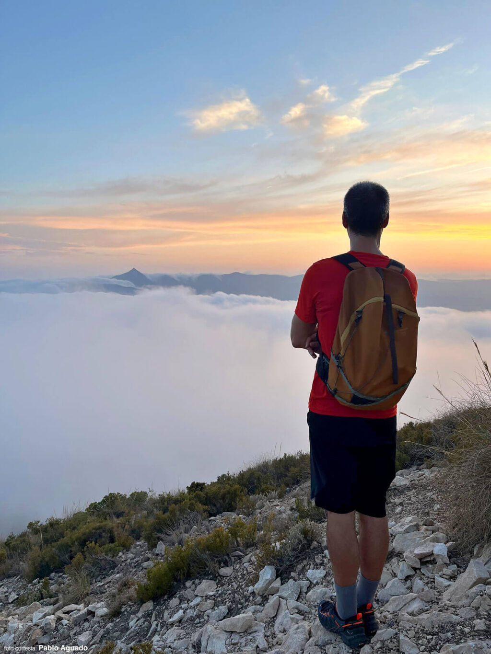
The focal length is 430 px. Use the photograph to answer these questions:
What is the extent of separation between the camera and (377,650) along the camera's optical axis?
8.50 ft

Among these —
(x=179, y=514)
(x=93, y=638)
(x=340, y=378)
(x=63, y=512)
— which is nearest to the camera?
(x=340, y=378)

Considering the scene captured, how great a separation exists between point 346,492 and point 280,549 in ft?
7.11

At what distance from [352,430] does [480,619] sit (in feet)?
5.12

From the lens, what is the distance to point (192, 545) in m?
4.67

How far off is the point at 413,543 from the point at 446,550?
1.10 feet

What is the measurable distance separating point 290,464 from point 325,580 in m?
5.23

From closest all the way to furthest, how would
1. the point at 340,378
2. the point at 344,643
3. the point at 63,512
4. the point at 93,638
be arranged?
the point at 340,378 → the point at 344,643 → the point at 93,638 → the point at 63,512

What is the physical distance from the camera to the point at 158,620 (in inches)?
158

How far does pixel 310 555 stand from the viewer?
158 inches

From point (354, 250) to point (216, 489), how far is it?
6.15 meters

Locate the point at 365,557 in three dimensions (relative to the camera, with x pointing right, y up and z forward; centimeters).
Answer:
(69, -134, 250)

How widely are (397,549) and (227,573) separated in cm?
167

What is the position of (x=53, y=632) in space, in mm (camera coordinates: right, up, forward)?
(-2053, -3271, 4629)

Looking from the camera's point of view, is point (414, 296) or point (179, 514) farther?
point (179, 514)

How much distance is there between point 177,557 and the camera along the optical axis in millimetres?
4543

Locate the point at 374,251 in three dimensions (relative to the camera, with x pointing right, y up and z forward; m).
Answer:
(0.71, 0.42, 2.40)

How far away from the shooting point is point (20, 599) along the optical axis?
19.8ft

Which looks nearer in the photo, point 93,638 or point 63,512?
point 93,638

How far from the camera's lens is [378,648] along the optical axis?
2.60 m

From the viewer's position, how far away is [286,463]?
8883 mm

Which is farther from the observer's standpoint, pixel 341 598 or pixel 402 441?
pixel 402 441

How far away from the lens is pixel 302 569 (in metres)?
3.86
